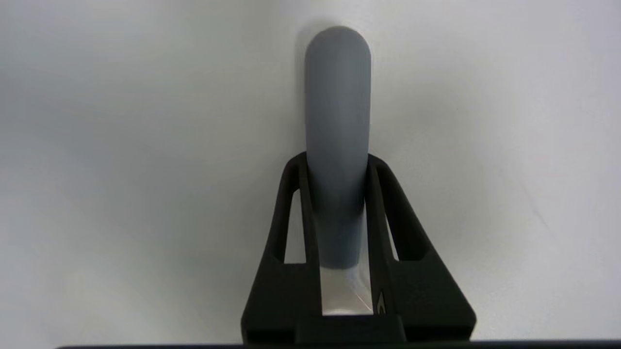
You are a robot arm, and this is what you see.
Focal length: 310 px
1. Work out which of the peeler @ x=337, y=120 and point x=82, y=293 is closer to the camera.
The peeler @ x=337, y=120
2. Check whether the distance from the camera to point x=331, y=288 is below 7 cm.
Nope
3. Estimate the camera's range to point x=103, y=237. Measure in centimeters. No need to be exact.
13 cm
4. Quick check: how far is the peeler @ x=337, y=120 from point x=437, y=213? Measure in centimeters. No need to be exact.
6 cm
